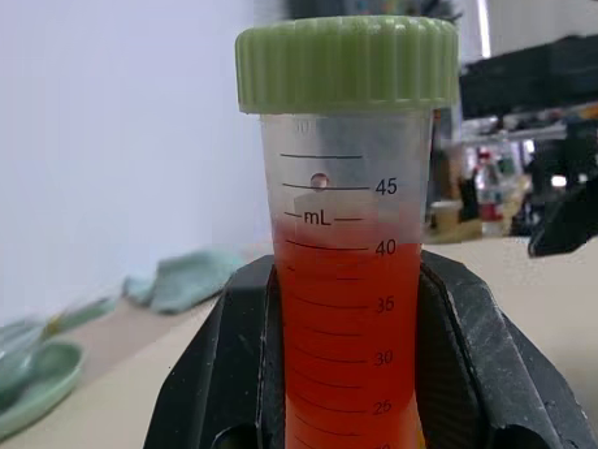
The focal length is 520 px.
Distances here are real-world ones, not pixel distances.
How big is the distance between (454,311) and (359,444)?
31mm

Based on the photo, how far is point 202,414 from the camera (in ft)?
0.197

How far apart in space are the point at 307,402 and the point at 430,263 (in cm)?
3.1

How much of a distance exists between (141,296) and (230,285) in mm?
696

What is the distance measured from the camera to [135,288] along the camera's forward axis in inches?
30.39

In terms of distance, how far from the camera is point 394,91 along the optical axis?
0.067 metres

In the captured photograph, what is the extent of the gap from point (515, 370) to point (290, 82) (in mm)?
46

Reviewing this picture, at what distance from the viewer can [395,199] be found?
7.4 centimetres

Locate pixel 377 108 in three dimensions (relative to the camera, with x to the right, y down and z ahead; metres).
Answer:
(0.010, -0.015, 0.068)

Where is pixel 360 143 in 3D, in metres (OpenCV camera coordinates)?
(0.008, -0.011, 0.070)

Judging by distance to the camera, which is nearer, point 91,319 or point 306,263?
point 306,263

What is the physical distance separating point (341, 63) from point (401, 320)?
40 millimetres

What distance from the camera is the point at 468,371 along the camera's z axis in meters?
0.063

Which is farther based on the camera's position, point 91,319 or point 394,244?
point 91,319

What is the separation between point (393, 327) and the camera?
8.0 centimetres

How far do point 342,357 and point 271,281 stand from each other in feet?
0.056

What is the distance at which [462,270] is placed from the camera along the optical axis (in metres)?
0.083

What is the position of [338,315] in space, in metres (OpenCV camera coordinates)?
(0.006, 0.014, 0.078)

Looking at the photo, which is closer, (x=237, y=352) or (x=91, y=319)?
(x=237, y=352)

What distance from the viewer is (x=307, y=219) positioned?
0.245 feet

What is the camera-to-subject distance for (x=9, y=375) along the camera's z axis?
0.456 m
